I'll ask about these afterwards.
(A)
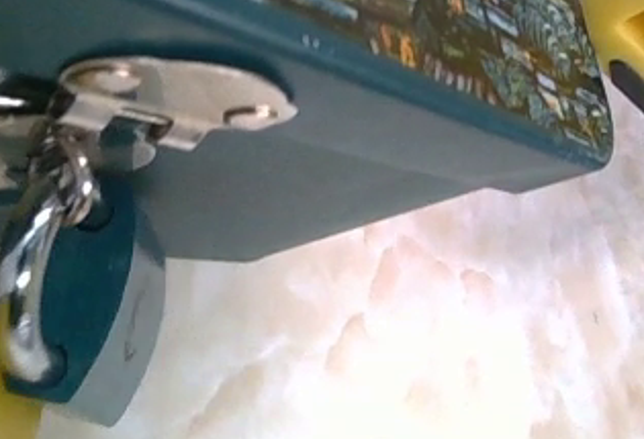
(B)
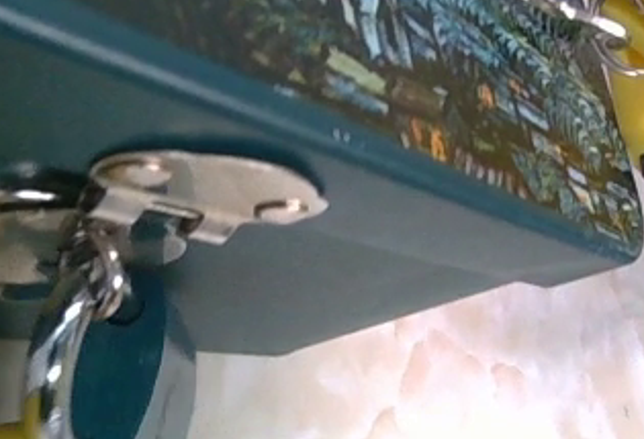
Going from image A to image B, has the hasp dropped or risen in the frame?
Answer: dropped
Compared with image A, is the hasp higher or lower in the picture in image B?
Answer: lower
